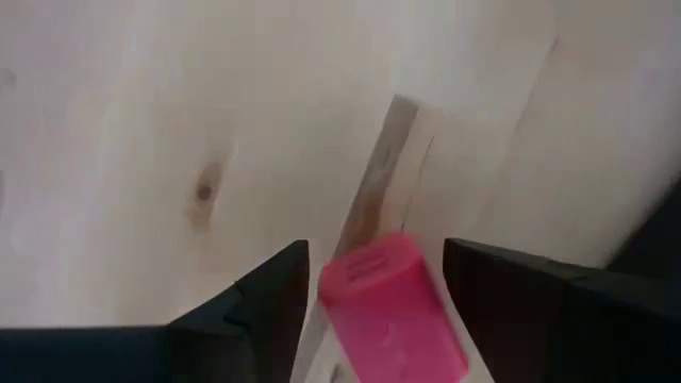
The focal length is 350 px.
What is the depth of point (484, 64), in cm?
11.7
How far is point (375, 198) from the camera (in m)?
0.123
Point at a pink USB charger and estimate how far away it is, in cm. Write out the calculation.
Pixel: (381, 302)
Edges: (342, 343), (439, 301)
Span in pixels = √((439 - 342)² + (343 - 301)²) = 106 px
Physical span ≈ 3.0 cm
Depth = focal length × physical span / span in pixels = 350 × 3.0 / 106 = 9.9 cm
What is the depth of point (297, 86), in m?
0.117
